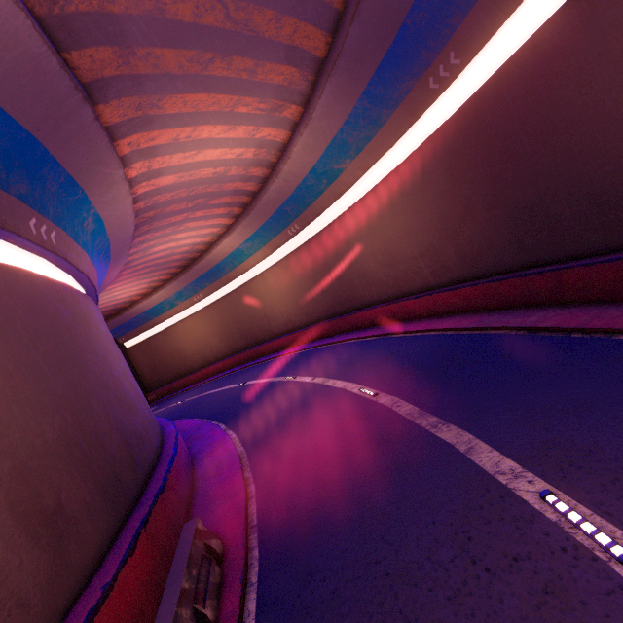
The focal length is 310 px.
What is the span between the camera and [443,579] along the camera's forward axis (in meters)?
4.12

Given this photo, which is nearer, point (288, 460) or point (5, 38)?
point (5, 38)

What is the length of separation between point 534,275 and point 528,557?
954 cm

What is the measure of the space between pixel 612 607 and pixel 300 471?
624cm

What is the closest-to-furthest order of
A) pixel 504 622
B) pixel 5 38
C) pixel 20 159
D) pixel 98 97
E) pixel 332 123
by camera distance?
pixel 504 622, pixel 5 38, pixel 20 159, pixel 98 97, pixel 332 123

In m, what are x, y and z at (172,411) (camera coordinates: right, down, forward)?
(-12.00, 8.63, 26.95)

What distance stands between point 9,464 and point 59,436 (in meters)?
1.26

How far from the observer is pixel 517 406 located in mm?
6738

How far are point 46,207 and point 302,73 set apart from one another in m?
9.92

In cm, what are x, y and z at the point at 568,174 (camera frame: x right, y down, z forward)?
(743, -395, 899)

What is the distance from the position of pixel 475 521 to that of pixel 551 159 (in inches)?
395

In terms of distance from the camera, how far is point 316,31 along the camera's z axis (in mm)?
10258

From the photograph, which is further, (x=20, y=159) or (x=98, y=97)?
(x=98, y=97)

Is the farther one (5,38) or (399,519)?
(5,38)

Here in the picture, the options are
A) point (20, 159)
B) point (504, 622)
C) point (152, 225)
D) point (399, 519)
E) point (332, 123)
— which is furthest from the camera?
point (152, 225)

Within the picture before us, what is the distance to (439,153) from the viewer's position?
12633 mm

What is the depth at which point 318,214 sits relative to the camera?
21141 mm

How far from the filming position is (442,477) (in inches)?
229

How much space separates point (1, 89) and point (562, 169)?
545 inches

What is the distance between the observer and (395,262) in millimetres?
17875

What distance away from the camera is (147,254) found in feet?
77.6

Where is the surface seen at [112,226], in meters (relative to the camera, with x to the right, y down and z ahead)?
(-8.79, -3.76, 13.75)

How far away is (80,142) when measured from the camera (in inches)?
344
